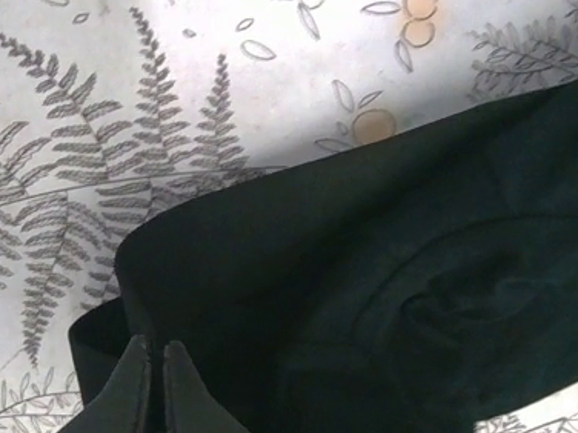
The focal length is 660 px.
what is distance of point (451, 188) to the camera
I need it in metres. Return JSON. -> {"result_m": 0.187}
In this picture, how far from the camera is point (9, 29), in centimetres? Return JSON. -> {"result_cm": 18.1}
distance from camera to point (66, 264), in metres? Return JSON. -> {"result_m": 0.194}
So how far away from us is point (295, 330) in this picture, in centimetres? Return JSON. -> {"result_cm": 18.4}
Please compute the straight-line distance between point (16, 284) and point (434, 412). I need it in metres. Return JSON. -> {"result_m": 0.131}
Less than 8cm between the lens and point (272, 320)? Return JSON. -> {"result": false}
